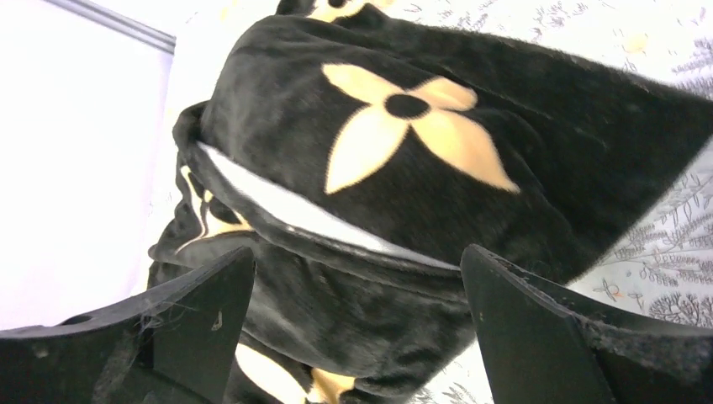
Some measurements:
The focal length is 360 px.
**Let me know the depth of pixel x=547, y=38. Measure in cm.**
26.1 cm

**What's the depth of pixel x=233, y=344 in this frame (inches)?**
4.8 in

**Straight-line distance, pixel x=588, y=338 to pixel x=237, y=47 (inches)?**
15.0 in

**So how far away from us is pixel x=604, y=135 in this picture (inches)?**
8.7 in

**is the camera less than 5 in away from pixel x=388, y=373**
No

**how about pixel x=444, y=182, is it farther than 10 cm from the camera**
Yes

